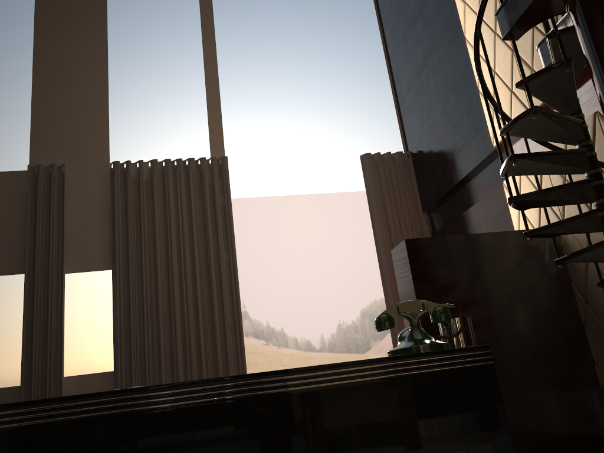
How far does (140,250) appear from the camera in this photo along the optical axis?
570 cm

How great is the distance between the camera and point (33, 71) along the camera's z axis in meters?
6.24

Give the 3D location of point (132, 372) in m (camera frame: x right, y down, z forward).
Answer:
(-1.71, 1.47, 5.26)

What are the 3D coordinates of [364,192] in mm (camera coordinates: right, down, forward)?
(858, -463, 7141)

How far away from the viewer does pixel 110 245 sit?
5727 mm

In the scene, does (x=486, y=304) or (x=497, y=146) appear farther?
(x=486, y=304)

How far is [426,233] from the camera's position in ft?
20.7

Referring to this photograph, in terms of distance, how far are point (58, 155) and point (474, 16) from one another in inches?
183

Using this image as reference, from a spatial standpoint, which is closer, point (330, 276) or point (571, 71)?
point (571, 71)

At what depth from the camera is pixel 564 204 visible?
2.92 metres

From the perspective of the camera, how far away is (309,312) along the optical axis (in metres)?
6.49

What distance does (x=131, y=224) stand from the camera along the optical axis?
574 centimetres

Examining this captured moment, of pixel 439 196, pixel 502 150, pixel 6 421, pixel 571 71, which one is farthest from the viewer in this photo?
pixel 439 196

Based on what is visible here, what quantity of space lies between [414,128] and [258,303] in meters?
2.89

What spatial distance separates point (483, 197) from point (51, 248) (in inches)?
175

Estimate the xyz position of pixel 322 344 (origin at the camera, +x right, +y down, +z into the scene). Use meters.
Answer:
(0.26, 1.45, 6.39)

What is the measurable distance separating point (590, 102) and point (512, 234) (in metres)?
1.05

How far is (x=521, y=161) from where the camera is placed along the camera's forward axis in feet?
9.23

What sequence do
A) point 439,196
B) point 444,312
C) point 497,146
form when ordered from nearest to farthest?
point 444,312 → point 497,146 → point 439,196

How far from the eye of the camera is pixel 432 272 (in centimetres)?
368

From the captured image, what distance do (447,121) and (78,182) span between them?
13.6ft

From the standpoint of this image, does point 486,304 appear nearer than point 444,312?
No

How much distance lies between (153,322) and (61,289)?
1014mm
